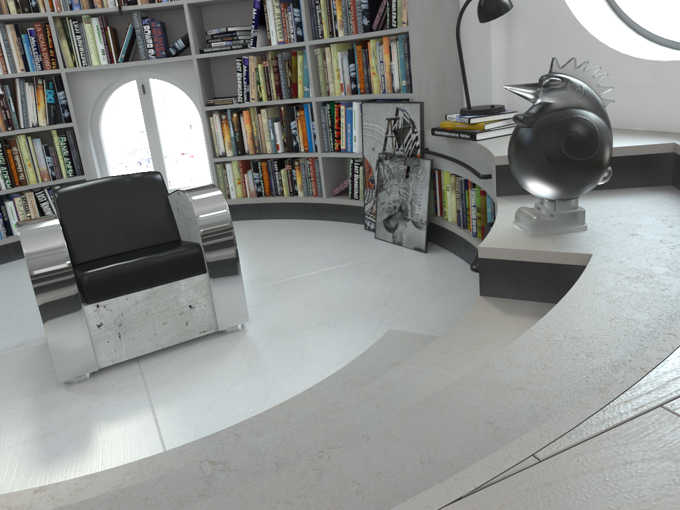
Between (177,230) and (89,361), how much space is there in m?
0.76

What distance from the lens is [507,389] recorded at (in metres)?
1.11

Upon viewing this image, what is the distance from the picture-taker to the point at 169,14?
454 cm

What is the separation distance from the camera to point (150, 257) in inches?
97.0

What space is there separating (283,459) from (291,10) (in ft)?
11.5

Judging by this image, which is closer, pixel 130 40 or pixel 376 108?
pixel 376 108

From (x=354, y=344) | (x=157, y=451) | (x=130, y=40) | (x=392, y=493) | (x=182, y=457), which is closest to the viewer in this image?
(x=392, y=493)

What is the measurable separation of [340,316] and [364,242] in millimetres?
1105

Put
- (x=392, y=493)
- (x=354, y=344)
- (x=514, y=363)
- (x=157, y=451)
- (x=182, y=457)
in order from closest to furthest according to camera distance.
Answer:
1. (x=392, y=493)
2. (x=514, y=363)
3. (x=182, y=457)
4. (x=157, y=451)
5. (x=354, y=344)

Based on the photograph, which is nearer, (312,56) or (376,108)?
(376,108)

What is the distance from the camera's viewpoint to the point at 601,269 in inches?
63.8

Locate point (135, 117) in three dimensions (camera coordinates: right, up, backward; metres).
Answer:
(-9.50, 5.56, -27.39)

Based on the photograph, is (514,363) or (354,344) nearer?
(514,363)

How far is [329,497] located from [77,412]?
1634 mm

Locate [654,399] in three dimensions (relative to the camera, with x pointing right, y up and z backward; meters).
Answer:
(0.40, -0.21, -0.75)

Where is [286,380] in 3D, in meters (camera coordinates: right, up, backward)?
(-0.20, -0.55, -2.24)

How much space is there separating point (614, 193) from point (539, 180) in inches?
26.4

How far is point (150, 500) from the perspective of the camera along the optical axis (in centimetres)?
118

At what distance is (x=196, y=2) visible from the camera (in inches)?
166

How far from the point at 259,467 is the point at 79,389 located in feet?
4.64

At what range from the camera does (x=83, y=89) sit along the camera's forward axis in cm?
458

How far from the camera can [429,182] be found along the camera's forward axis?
338 cm

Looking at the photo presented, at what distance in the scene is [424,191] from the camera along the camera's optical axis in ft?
11.3
